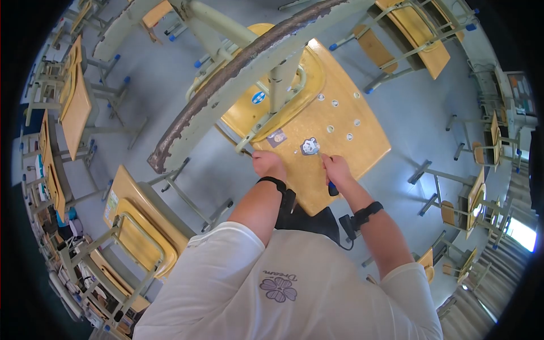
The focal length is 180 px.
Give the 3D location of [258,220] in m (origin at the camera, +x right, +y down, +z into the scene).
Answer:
(-0.036, 0.088, 0.303)

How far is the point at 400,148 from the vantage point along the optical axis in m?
1.490

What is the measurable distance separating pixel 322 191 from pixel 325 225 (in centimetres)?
14.7

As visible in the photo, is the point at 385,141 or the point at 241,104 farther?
the point at 385,141

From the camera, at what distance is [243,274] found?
0.647 feet

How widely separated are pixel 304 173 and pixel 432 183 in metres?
2.160

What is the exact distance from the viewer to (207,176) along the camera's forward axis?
3.911 feet

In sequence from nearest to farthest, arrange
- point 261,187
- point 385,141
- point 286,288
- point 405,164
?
point 286,288 < point 261,187 < point 385,141 < point 405,164

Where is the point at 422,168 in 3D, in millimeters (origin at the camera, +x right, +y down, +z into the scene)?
(1710, -32, 1556)

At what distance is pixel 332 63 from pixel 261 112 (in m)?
0.307

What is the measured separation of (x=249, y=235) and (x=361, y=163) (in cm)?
46.8

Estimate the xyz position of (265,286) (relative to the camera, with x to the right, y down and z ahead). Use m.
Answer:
(-0.017, 0.145, 0.184)

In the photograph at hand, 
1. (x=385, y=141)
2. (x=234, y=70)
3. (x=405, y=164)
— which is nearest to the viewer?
(x=234, y=70)

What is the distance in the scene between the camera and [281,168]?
19.94 inches

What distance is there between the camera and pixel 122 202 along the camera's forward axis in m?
0.498

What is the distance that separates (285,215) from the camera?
0.462m

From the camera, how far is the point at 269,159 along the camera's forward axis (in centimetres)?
50.1

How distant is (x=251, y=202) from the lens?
317 millimetres

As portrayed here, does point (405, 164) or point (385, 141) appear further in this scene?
point (405, 164)

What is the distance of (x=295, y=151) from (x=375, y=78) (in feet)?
4.306

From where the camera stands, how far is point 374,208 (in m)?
0.355

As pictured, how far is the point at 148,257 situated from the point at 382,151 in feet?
3.455

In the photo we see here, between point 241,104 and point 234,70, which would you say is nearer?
point 234,70
